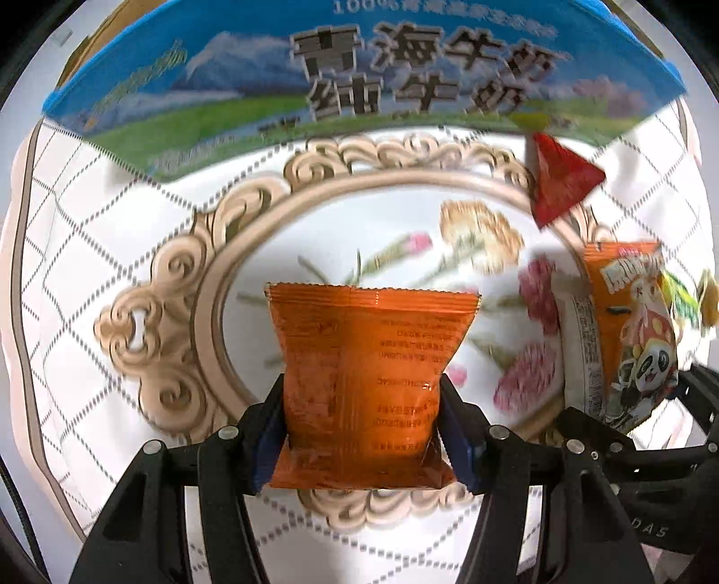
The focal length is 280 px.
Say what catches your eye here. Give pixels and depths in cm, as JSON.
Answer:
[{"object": "orange packet", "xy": [369, 386], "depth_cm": 8.1}, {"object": "milk carton", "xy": [359, 76], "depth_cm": 10.2}]

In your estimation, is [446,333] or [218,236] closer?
[446,333]

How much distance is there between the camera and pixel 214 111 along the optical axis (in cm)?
10.3

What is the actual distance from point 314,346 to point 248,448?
0.037 meters

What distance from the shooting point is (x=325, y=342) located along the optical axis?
81 mm

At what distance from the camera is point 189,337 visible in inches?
4.94

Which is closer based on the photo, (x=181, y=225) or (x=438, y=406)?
(x=438, y=406)

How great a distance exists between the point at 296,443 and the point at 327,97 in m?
0.160

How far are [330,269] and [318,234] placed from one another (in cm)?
2.0

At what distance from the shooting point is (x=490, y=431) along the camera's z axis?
70mm

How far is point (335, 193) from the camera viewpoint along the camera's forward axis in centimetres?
14.1

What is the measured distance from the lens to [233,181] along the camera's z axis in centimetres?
14.0

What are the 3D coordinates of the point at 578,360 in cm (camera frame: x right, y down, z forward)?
(12.7, 3.4, 12.3)

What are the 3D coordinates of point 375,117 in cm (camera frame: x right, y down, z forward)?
(0.8, -11.0, 13.7)

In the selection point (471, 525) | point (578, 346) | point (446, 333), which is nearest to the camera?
point (446, 333)

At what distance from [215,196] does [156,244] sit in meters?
0.048

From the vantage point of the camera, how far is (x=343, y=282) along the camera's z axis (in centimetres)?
13.4

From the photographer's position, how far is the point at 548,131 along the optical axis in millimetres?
143
